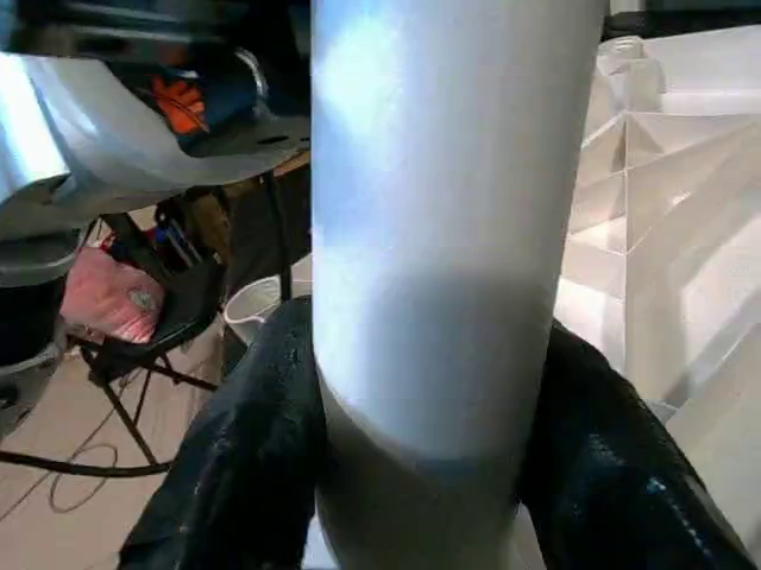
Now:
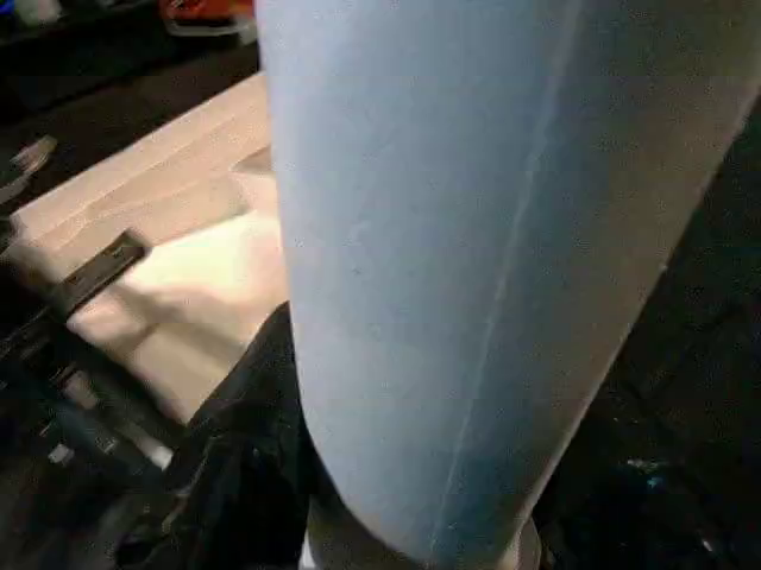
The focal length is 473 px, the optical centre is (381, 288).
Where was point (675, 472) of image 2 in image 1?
on the gripper
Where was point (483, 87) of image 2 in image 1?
out of view
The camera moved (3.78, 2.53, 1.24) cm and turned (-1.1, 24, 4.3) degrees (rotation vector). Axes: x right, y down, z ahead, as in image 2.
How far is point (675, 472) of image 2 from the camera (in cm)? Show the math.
In image 1: it moves with the camera, so can't triangulate
Depth by eye ≈ 6.0 cm
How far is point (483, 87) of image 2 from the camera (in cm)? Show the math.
In image 1: out of view, so can't triangulate
Depth by eye ≈ 3.8 cm
